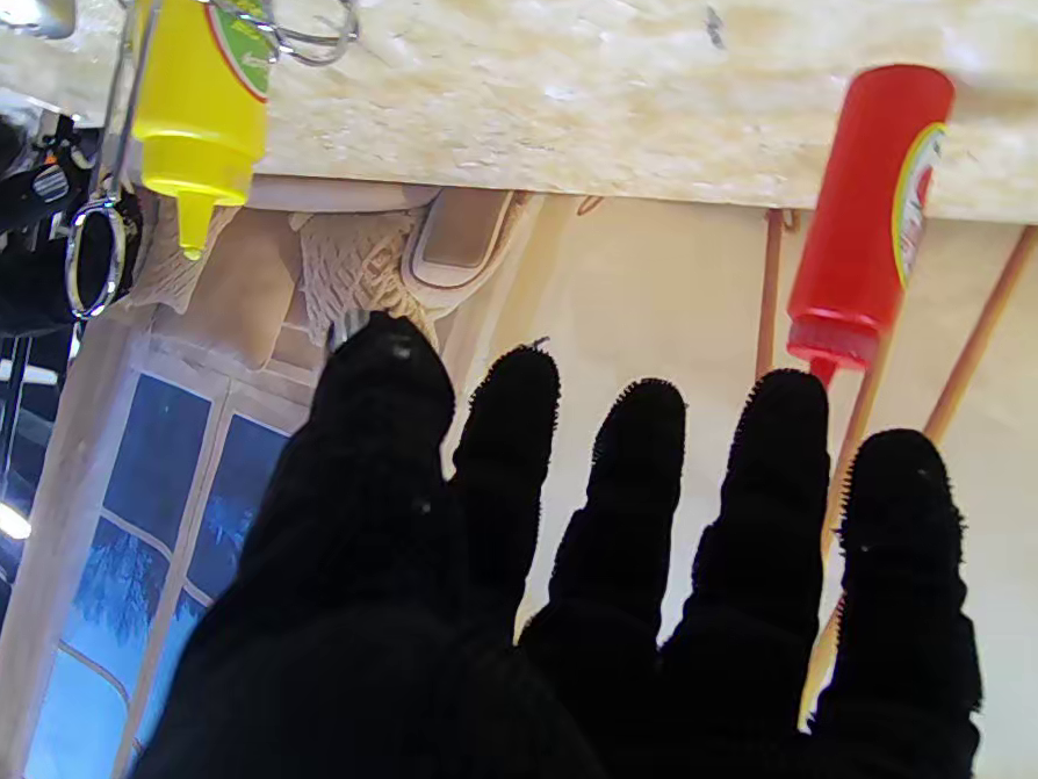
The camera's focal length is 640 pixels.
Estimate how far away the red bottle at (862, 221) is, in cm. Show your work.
Actual size ≈ 4.8 cm
Edges: (817, 209), (921, 238)
Apparent size = √((921 − 817)² + (238 − 209)²) = 108 px
Distance from the camera = focal length × actual size ÷ apparent size = 640 × 4.8 ÷ 108 = 28.4 cm
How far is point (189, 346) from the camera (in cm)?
80.8
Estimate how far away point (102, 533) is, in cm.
81.7
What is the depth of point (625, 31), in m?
0.302
